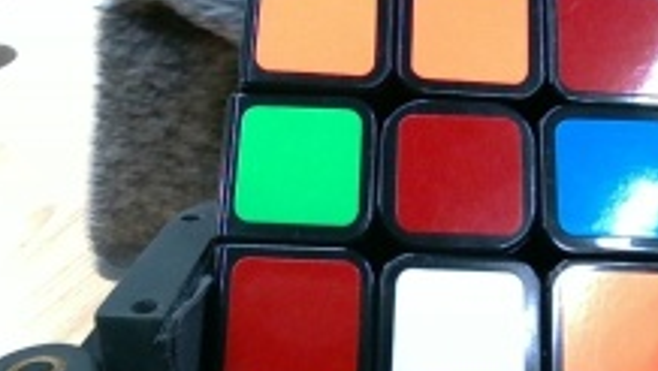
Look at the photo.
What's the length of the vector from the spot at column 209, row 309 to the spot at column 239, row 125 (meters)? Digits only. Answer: 0.025
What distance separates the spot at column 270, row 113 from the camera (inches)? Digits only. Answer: 3.6
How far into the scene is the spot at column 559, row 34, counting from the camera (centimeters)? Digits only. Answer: 9.3
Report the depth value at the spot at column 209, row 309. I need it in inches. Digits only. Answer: 3.4
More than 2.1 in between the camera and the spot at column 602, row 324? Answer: Yes
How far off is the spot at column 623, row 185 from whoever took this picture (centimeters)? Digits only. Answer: 8.7
